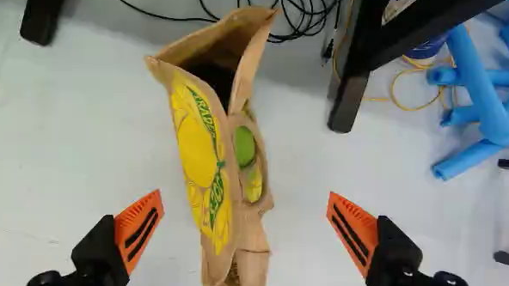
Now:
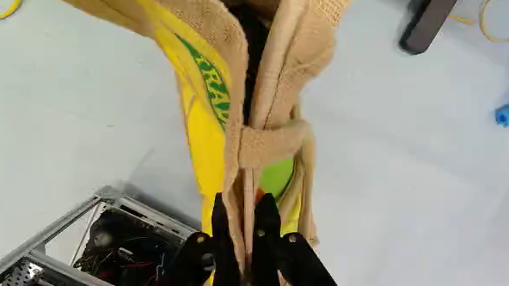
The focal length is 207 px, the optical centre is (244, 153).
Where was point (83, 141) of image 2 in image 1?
[23, 262]
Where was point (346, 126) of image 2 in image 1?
[300, 204]
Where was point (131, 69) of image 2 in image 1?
[77, 180]
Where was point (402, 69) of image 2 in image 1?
[336, 146]
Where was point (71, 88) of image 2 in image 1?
[12, 207]
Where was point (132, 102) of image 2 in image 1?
[78, 213]
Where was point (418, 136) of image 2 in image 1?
[368, 202]
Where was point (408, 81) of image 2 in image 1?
[345, 155]
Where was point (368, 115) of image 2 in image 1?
[317, 190]
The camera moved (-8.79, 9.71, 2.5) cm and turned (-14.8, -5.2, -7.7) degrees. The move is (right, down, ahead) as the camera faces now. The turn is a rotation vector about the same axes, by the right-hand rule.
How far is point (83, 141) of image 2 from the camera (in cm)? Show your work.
Match in image 1: (23, 262)
Lens distortion: too large to triangulate
Estimated depth ≈ 60.6 cm
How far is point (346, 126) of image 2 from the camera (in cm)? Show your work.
Match in image 1: (300, 204)
Lens distortion: small
With the camera's turn undone = (300, 204) rotated by (14.8, 5.2, 7.7) degrees = (315, 158)
Shift in y = 158 - 126 = 32 px
Pixels from centre = 158 - 153 = 5 px
Depth = (focal length · move down - pixels from centre · move ahead) / shift = (207 · 9.71 - 5 · 2.5) / 32 = (2009.97 - 12.5) / 32 = 1997.47 / 32 = 62.4 cm
